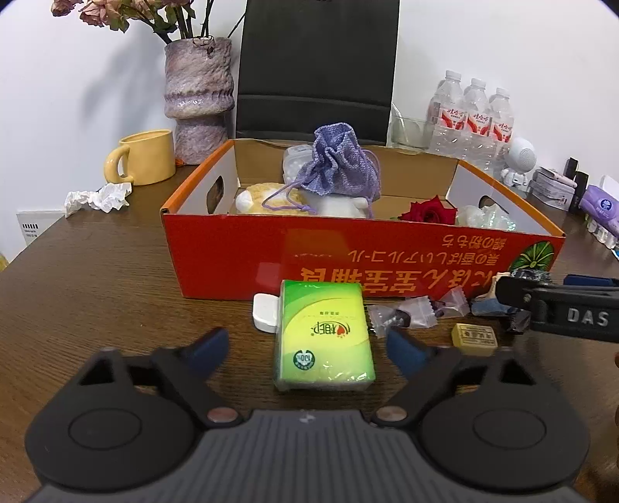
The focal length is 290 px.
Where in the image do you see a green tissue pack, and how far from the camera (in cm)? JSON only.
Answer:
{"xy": [323, 337], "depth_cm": 14.9}

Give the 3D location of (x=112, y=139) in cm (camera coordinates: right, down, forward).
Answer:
(-48.7, -30.0, 55.3)

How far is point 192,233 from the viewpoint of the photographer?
168mm

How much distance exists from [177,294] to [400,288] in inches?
6.59

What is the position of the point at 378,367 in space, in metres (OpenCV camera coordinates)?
(0.043, 0.065, 0.163)

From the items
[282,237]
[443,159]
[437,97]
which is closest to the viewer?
[282,237]

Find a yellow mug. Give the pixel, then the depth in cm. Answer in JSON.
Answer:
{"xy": [145, 157], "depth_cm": 37.8}

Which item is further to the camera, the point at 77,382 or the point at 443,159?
the point at 443,159

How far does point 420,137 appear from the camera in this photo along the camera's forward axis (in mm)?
504

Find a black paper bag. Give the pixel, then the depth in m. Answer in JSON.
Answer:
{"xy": [317, 66], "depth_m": 0.385}

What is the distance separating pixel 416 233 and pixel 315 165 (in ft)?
0.285

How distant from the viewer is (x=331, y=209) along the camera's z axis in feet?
0.794

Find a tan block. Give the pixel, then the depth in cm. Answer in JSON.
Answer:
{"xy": [474, 339], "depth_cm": 16.6}

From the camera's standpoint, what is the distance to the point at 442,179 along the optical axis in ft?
1.255

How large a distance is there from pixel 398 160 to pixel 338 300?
0.902 ft

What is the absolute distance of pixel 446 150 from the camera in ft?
1.654

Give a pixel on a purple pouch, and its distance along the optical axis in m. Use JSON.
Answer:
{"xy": [341, 166], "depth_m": 0.210}

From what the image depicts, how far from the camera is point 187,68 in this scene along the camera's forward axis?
14.65 inches

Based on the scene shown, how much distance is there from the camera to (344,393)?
0.485ft

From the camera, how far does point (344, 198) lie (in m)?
0.243

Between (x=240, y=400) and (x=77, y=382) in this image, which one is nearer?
(x=77, y=382)

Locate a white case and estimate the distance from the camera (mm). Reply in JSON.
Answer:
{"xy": [265, 312], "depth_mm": 178}

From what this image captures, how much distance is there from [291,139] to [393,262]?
343 mm
